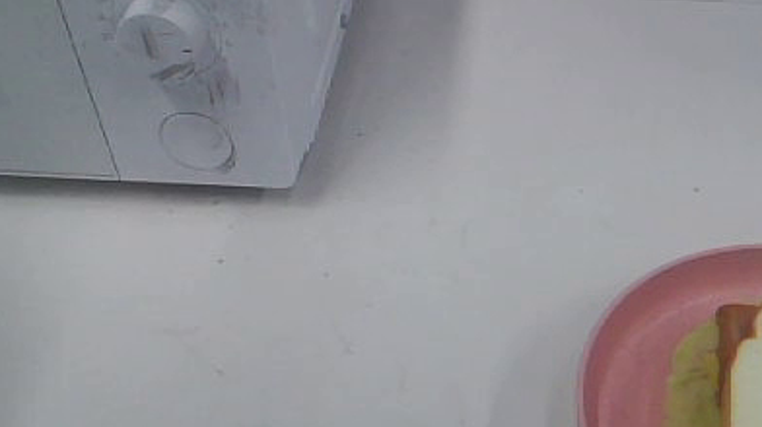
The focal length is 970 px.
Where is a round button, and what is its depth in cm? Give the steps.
Pixel: (199, 144)
Endpoints: (160, 141), (232, 141)
Size in pixels = 232 - 160 = 72 px
Real size ≈ 3.7 cm
Depth = focal length × real size / size in pixels = 970 × 3.7 / 72 = 49.8 cm
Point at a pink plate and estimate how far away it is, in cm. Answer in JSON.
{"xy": [634, 338], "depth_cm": 45.7}
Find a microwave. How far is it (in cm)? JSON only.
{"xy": [121, 43], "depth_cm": 43.9}
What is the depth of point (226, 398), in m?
0.447
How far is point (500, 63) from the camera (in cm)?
64.0
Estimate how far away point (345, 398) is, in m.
0.449
